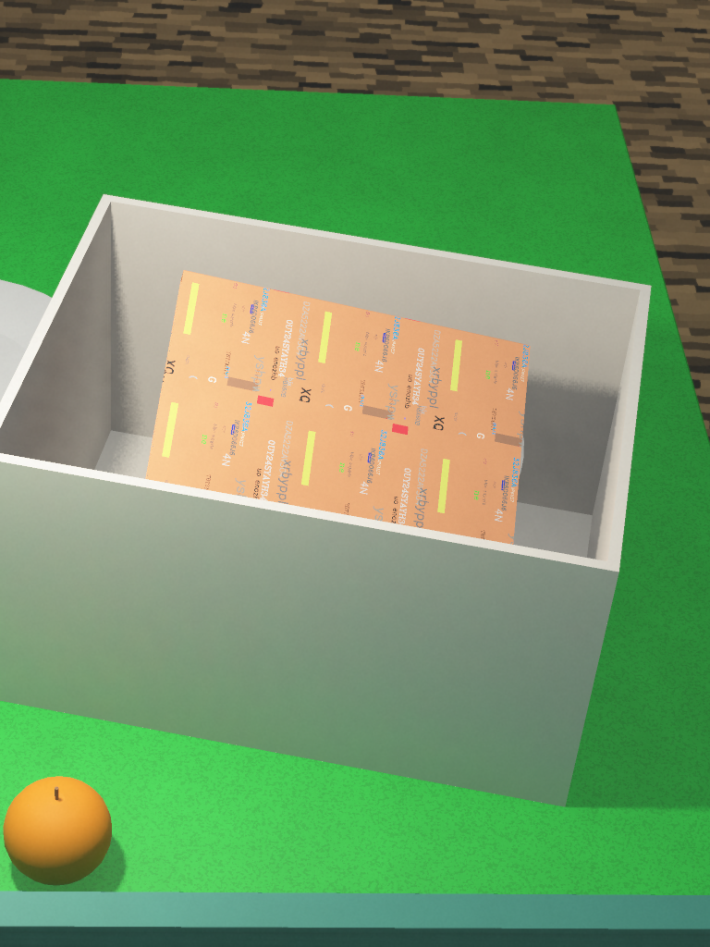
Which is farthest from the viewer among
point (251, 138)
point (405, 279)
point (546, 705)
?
point (251, 138)

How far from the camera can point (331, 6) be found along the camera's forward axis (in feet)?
12.05

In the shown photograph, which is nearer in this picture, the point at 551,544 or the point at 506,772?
the point at 506,772

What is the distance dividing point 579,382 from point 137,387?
0.34 meters

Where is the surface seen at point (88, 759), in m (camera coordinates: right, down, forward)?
(-0.179, 0.192, 1.355)

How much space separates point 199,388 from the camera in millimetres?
1306

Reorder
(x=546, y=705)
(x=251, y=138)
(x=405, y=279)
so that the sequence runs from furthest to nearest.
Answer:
(x=251, y=138)
(x=405, y=279)
(x=546, y=705)

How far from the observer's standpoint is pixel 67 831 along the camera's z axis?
1239 mm

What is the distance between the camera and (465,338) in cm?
136.8

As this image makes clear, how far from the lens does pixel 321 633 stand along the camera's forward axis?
129.0cm

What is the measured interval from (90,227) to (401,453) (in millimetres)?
295

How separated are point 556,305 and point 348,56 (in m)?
2.18

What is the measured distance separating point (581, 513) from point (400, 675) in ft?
1.07

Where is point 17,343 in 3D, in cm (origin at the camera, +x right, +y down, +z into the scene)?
(-28.0, -10.8, 167.6)

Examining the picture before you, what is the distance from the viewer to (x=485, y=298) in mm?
1459

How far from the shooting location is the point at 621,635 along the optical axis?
4.863 feet

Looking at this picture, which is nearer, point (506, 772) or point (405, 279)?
point (506, 772)

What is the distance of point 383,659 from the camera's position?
1296 millimetres

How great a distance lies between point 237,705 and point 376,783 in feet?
0.35

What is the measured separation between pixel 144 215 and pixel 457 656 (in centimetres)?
41.4

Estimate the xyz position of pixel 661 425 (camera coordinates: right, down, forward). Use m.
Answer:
(0.253, -0.039, 1.668)

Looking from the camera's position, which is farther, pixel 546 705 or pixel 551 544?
pixel 551 544

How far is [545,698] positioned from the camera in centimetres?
129.2
